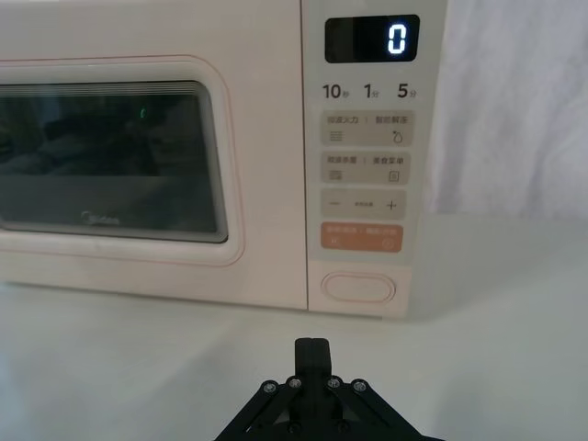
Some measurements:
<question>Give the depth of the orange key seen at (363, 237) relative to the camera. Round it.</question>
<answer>Around 26 centimeters.</answer>
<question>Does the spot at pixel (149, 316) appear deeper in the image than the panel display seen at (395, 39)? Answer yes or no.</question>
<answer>Yes.</answer>
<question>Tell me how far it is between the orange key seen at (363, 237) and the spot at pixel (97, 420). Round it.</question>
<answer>Around 22 centimeters.</answer>
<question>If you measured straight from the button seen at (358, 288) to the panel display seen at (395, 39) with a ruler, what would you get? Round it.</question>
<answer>Around 18 centimeters.</answer>
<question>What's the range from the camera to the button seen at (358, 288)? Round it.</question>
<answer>Around 29 centimeters.</answer>
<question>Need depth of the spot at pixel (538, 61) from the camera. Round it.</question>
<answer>Around 46 centimeters.</answer>
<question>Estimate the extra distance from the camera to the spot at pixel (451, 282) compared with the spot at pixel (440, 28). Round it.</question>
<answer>Around 16 centimeters.</answer>
